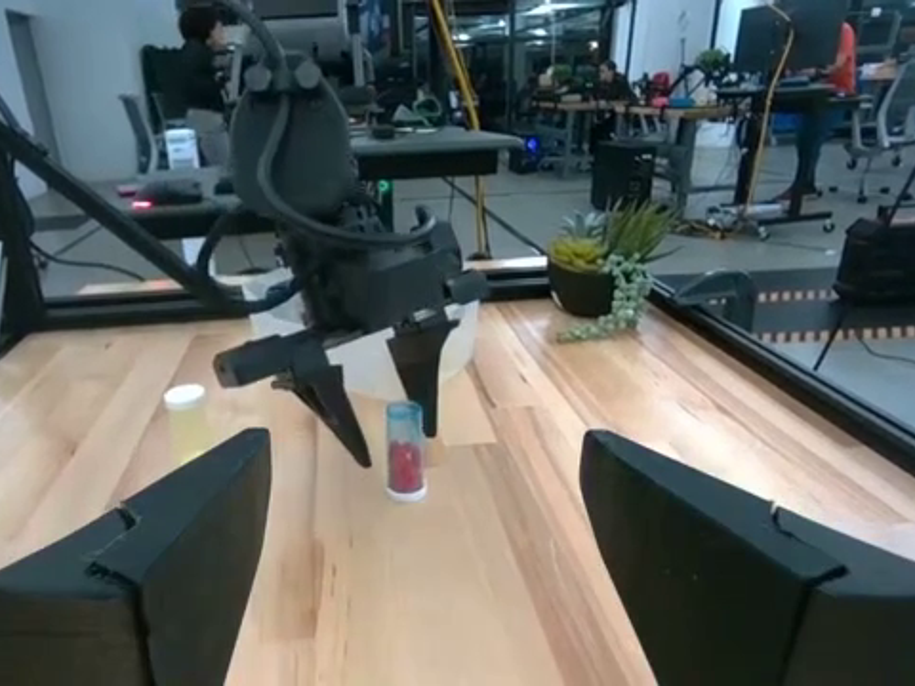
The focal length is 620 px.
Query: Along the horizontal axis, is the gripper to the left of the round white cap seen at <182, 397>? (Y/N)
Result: N.
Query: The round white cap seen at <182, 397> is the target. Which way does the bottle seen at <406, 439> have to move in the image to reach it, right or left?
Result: left
